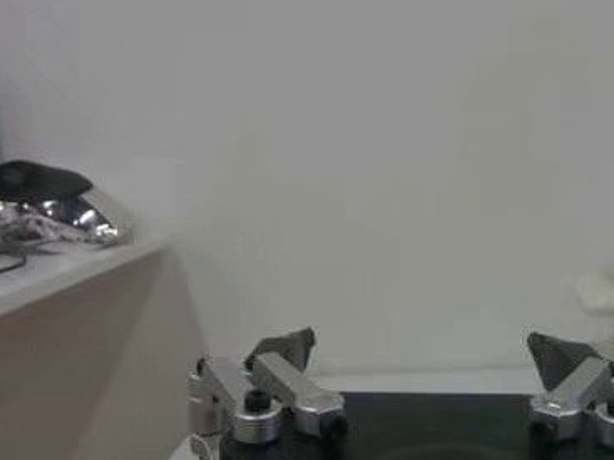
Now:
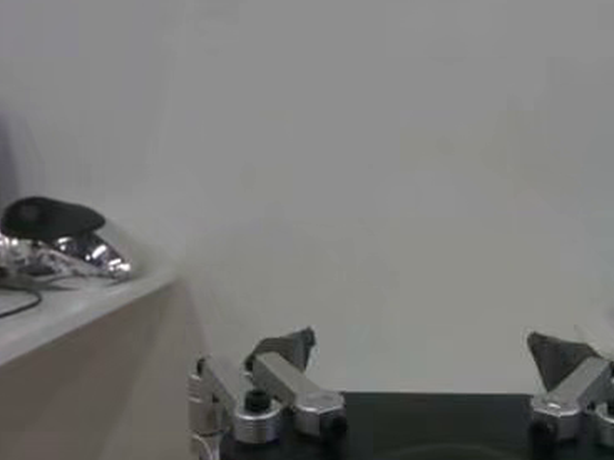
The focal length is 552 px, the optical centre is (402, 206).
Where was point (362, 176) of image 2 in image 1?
[354, 142]
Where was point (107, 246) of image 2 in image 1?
[95, 211]
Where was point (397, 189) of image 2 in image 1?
[389, 156]
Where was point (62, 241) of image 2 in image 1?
[49, 206]
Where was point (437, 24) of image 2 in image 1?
out of view
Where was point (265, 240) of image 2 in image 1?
[255, 206]
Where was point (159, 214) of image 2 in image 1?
[148, 180]
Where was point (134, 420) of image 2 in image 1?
[123, 388]
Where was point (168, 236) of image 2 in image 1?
[156, 203]
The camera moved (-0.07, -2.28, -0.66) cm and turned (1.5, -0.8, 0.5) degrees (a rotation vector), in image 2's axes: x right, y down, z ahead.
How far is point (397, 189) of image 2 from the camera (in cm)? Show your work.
In image 1: (389, 156)
Lens distortion: small
Corrected for the turn = (389, 156) rotated by (-1.5, 0.8, -0.5) degrees = (396, 171)
Shift in y = 171 - 189 = -18 px
Pixels from centre = 171 - 206 = -35 px
Depth = (focal length · move down - pixels from centre · move ahead) / shift = (552 · (-2.28) - (-35) · (-0.66)) / (-18) = (-1258.56 - 23.1) / (-18) = -1281.66 / (-18) = 71.2 cm
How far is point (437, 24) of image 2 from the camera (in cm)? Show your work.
In image 1: out of view, so can't triangulate
Depth by eye ≈ 67.7 cm
